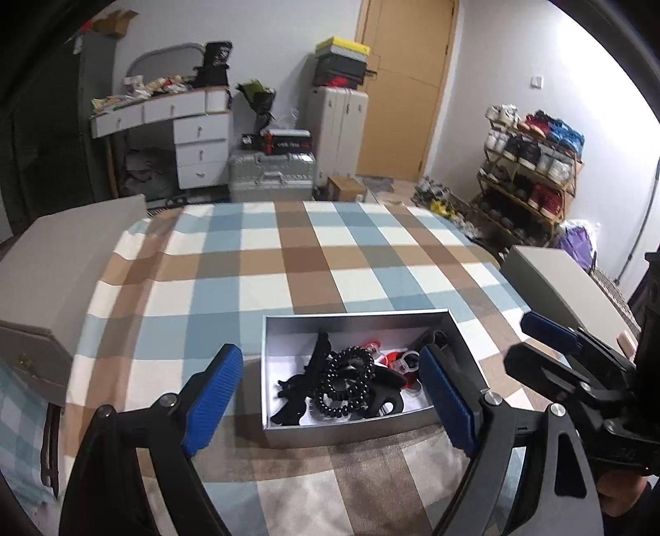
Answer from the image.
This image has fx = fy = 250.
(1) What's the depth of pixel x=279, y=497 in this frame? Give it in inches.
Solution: approximately 5.6 in
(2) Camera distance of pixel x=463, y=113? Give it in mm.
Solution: approximately 1620 mm
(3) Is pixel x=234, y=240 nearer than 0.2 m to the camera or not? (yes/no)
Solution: no
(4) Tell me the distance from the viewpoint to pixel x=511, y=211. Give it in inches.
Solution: approximately 50.0 in
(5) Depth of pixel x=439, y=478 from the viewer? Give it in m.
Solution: approximately 0.161 m
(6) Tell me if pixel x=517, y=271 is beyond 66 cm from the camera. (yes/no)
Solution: no
